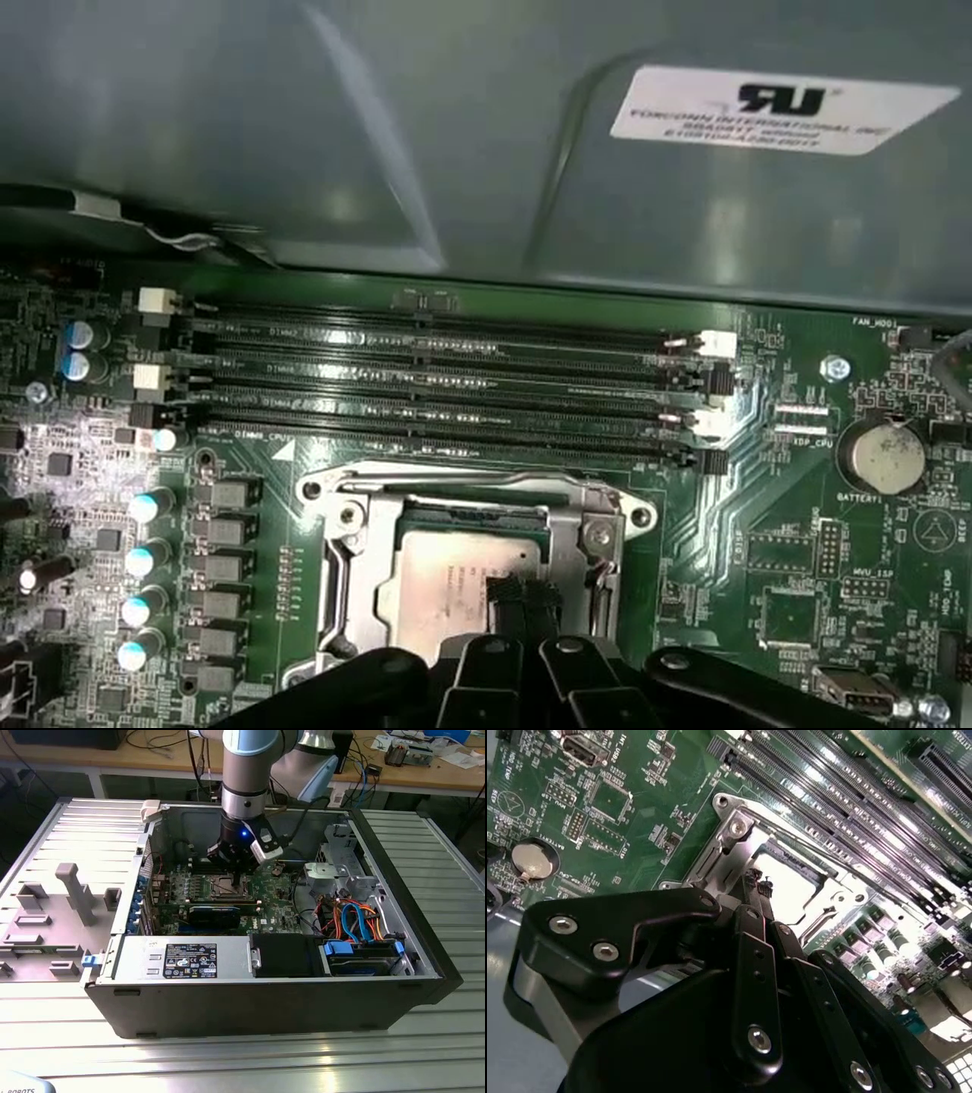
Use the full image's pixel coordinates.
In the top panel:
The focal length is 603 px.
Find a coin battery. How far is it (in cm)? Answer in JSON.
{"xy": [885, 452], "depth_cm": 16.3}
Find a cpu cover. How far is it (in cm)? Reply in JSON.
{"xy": [563, 549], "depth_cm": 16.3}
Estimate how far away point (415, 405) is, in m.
0.169
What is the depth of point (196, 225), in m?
0.149
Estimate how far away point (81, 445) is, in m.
0.172
